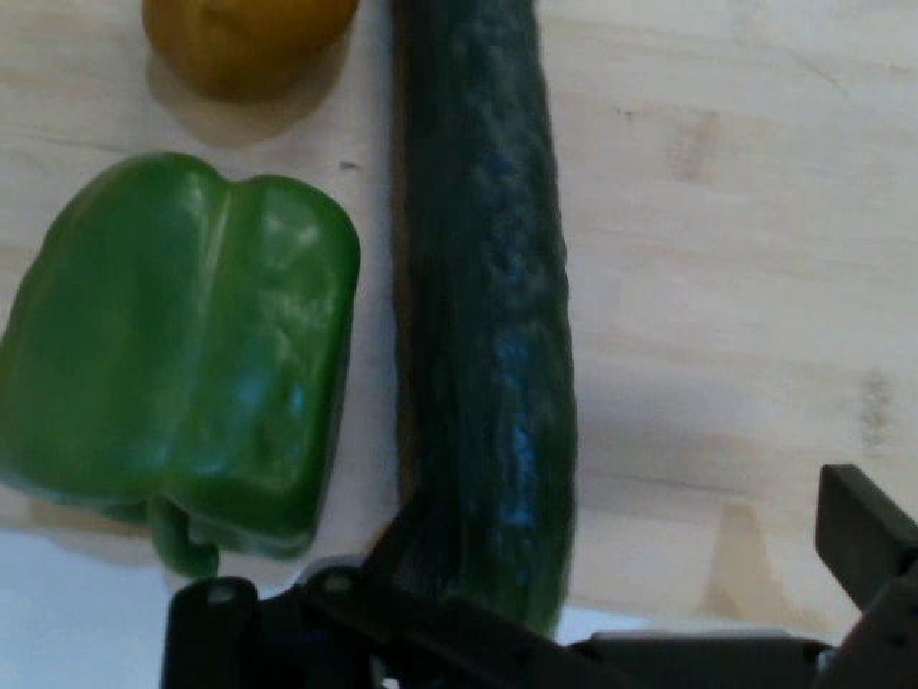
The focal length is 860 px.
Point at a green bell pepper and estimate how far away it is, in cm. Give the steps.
Pixel: (177, 343)
Opposite edges: (139, 521), (217, 172)
Apparent span = √((217 - 139)² + (521 - 172)²) = 358 px
Actual span ≈ 7.8 cm
Depth = focal length × actual span / apparent span = 860 × 7.8 / 358 = 18.7 cm
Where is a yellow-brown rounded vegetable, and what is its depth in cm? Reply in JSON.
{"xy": [234, 49], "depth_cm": 21.3}
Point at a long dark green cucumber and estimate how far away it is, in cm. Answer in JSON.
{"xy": [492, 359], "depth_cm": 17.9}
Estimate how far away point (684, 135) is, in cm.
25.4
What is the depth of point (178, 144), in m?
0.246
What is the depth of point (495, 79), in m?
0.202
